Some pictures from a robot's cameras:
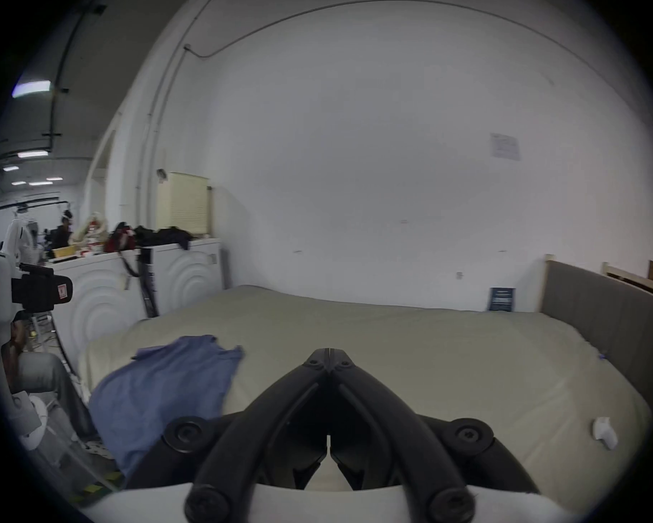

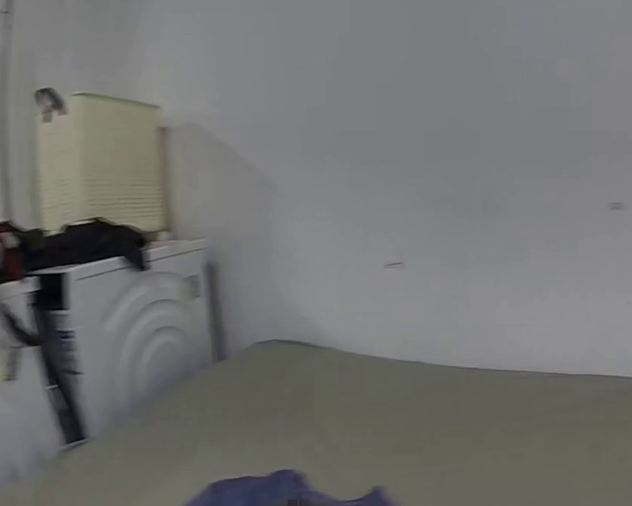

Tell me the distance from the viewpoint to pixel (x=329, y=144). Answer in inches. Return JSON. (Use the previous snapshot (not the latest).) {"answer_in": 44}
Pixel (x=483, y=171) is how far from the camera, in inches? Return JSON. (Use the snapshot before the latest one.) {"answer_in": 33}
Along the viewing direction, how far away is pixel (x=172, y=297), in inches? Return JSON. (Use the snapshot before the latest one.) {"answer_in": 38}
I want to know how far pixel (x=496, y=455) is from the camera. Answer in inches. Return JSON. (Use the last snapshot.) {"answer_in": 25}
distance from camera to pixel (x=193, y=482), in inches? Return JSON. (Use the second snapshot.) {"answer_in": 24}
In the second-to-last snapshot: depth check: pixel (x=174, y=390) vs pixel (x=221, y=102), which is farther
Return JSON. {"answer": "pixel (x=221, y=102)"}
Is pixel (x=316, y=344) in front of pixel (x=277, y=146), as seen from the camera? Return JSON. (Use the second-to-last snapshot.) {"answer": true}
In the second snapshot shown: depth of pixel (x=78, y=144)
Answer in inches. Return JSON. {"answer_in": 43}
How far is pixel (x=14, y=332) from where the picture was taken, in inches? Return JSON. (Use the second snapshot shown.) {"answer_in": 27}
